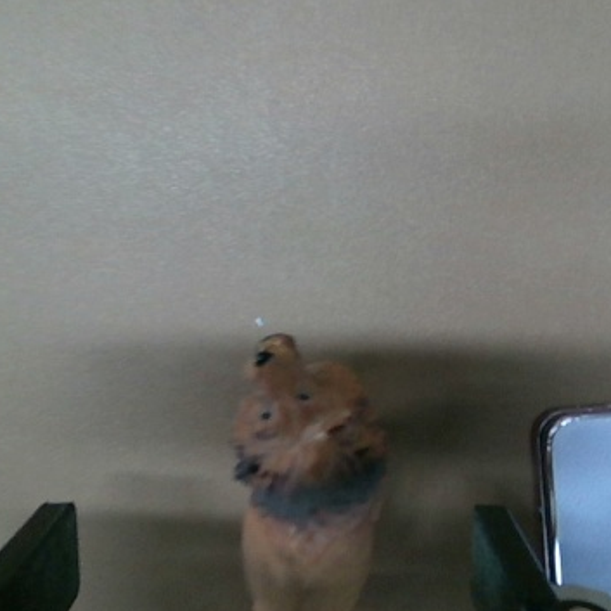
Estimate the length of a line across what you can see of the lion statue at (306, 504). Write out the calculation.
True size ≈ 2.9 cm
Edge pixels: (246, 504), (381, 504)
Apparent size = 381 − 246 = 135 px
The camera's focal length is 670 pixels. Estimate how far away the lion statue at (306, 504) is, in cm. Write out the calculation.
Distance = focal length × true size ÷ apparent size = 670 × 2.9 ÷ 135 = 14.4 cm
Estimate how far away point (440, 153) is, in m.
0.199
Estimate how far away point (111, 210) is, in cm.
19.8
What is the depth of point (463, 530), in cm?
20.2
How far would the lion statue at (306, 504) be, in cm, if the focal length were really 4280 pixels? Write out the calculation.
Distance = focal length × true size ÷ apparent size = 4280 × 2.9 ÷ 135 = 91.9 cm
